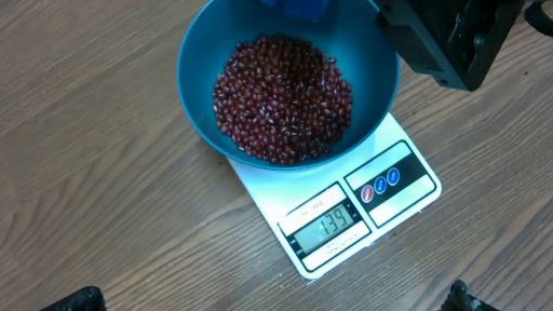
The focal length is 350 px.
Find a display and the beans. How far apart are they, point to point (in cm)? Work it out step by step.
Display: at (329, 222), depth ~ 31.6 cm
Beans: at (283, 96), depth ~ 30.4 cm
Offset across the image ~ 11.8 cm
Depth offset = 31.6 - 30.4 = 1.2 cm
Distance = sqrt(offset across the image**2 + depth offset**2) = sqrt(11.8**2 + 1.2**2) = 11.9 cm
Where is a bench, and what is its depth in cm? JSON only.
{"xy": [62, 183], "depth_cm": 36.3}
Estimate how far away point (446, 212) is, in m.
0.327
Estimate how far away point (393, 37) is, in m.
0.125
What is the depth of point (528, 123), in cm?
34.2
